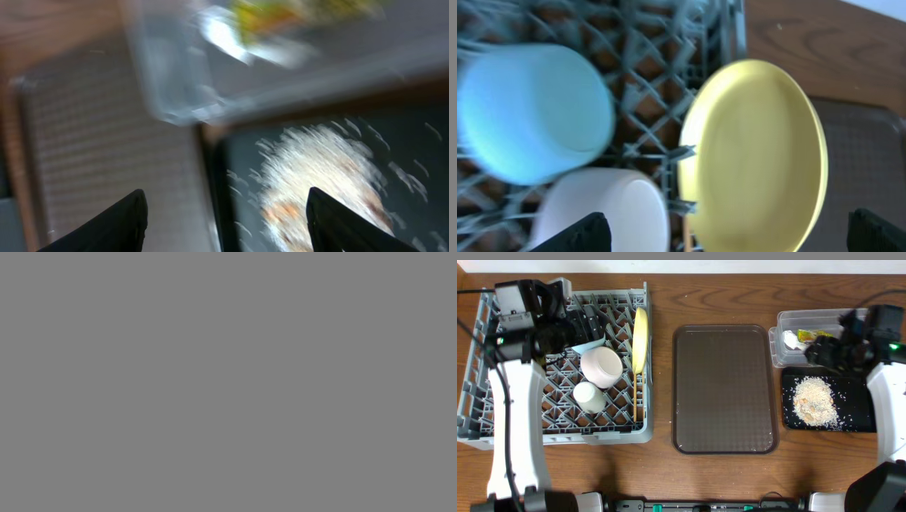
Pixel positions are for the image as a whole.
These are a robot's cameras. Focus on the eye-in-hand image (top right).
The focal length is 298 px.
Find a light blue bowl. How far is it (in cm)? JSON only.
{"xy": [531, 125], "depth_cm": 20.4}
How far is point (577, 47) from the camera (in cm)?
33.0
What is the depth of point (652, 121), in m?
0.348
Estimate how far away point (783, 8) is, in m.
0.486
